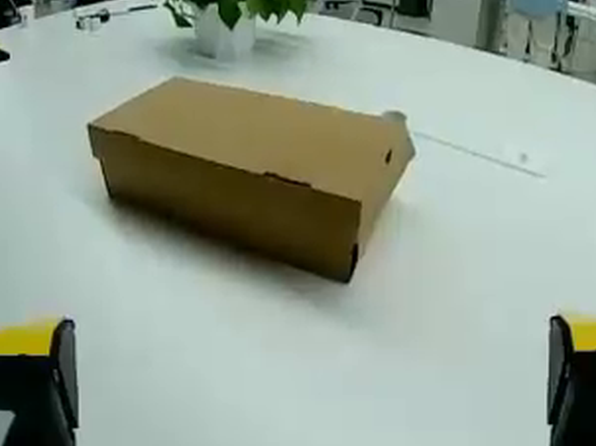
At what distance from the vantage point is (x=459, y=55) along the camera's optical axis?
0.914 meters

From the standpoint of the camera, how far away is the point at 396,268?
37.3 centimetres

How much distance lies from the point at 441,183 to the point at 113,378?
0.405m

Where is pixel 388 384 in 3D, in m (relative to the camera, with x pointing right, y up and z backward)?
(0.063, -0.119, -0.280)

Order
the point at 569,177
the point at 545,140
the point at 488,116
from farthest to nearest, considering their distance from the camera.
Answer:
the point at 488,116
the point at 545,140
the point at 569,177

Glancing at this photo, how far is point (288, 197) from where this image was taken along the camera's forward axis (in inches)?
12.79

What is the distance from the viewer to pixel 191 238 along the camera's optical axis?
15.65 inches

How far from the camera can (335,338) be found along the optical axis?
12.31 inches

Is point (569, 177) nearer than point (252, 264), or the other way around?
point (252, 264)

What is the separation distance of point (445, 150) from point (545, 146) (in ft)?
0.601

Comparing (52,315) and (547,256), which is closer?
(52,315)

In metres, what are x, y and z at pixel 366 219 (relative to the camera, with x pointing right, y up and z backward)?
(0.056, 0.003, -0.336)

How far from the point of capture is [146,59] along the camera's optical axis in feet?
2.781

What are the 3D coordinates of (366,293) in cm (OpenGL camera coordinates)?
(5.8, -6.2, -34.9)

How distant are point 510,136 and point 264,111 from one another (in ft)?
1.323

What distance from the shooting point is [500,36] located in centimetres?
300.1

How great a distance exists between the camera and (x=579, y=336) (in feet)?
0.259

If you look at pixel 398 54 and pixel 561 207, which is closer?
pixel 561 207

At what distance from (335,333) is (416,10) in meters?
4.990

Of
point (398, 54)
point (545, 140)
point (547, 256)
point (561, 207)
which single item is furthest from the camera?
point (398, 54)

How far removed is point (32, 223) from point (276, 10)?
0.654 m

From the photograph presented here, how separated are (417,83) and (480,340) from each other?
584mm

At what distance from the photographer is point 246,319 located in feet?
1.073
